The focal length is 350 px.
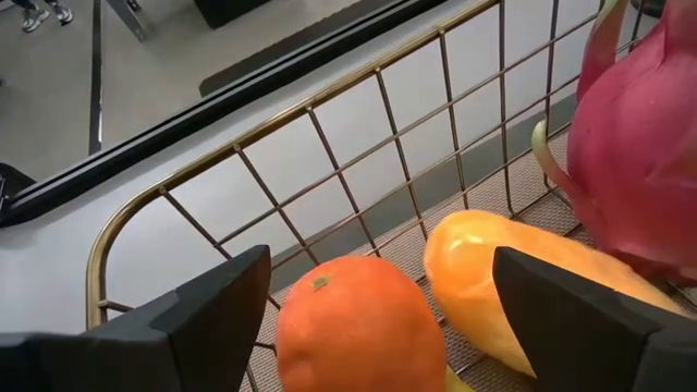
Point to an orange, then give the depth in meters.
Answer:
(359, 326), 0.122 meters

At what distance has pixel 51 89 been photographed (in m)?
2.306

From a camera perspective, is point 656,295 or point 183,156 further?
point 183,156

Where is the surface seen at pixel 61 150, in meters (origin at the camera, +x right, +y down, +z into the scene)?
(-1.556, -0.260, 1.872)

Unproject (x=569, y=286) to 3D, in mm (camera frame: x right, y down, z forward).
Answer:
(48, 19, 77)

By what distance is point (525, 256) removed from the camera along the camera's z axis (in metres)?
0.096

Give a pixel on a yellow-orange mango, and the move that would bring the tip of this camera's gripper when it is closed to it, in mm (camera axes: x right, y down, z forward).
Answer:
(469, 272), offset (37, 10, 30)

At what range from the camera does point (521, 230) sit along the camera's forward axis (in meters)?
0.146

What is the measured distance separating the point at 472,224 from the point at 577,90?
0.301 feet

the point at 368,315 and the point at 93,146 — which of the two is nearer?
the point at 368,315

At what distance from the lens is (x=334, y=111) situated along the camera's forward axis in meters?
0.306

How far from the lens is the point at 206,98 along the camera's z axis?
1.098 feet

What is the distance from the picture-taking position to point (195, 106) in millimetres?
333

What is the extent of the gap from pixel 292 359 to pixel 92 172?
306mm

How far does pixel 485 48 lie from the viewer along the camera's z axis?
0.304m

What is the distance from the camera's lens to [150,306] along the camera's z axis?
0.067 m

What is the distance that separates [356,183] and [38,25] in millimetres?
4019

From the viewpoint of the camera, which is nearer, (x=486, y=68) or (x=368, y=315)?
(x=368, y=315)

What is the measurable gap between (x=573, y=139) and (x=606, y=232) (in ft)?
0.144
